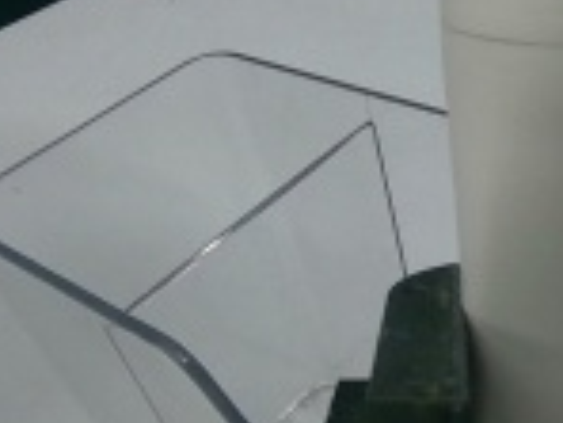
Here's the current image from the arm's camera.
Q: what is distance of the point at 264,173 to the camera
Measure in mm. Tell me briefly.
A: About 175 millimeters from the camera.
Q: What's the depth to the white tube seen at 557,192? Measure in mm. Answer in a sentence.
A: The white tube seen at 557,192 sits about 72 millimeters away.
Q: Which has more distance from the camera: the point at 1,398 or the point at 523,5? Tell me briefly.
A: The point at 1,398, by depth.
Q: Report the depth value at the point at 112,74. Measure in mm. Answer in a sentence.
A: I'd say 436 millimeters.
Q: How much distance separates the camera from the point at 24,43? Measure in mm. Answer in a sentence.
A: It's about 484 millimeters away.
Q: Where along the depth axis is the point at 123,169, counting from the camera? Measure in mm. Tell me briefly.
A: About 164 millimeters.
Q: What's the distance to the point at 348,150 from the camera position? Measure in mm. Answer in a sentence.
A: It's 150 millimeters away.
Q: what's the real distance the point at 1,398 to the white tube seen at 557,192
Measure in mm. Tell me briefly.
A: Around 229 millimeters.
